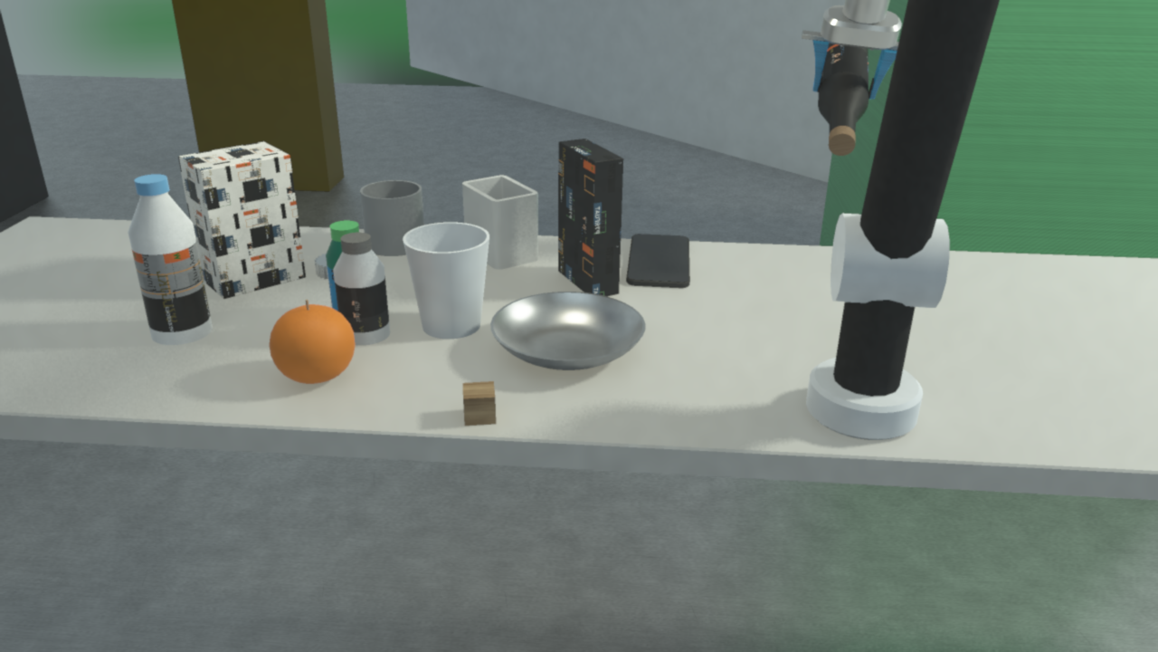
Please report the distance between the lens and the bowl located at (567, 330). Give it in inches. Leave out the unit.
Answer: 38.9
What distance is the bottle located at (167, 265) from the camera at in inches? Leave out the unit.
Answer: 36.1
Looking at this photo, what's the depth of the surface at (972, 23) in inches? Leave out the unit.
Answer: 23.9
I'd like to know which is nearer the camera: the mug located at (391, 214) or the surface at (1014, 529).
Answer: mug located at (391, 214)
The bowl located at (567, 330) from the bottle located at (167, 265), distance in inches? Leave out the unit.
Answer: 16.3
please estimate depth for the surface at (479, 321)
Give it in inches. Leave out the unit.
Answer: 39.0
